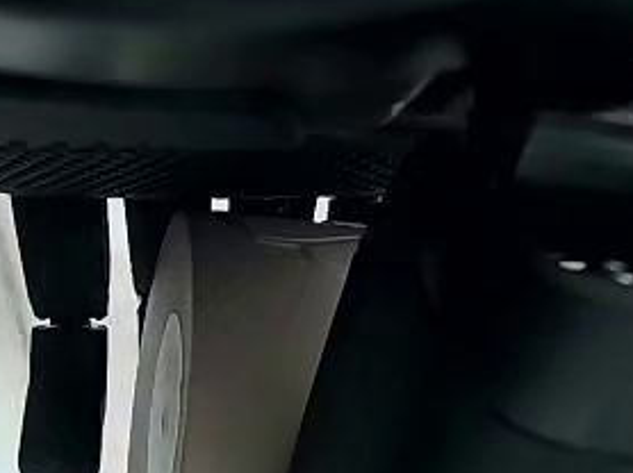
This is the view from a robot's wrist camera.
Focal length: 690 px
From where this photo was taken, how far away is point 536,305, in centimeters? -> 5.6 centimeters from the camera.
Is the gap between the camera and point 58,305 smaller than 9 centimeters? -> no
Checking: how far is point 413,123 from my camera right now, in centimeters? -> The depth is 6.5 centimeters.
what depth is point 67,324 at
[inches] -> About 5.9 inches from the camera.
